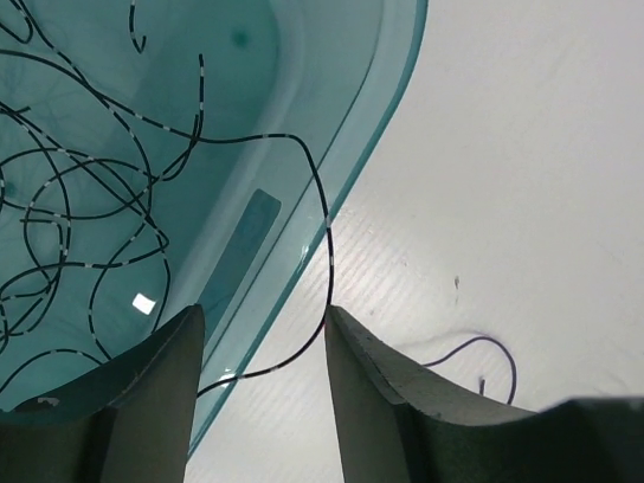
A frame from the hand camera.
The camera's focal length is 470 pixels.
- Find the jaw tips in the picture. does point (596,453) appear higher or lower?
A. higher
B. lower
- B
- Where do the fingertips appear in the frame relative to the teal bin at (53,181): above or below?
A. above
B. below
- B
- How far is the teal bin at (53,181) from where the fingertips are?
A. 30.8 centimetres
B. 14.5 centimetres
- B
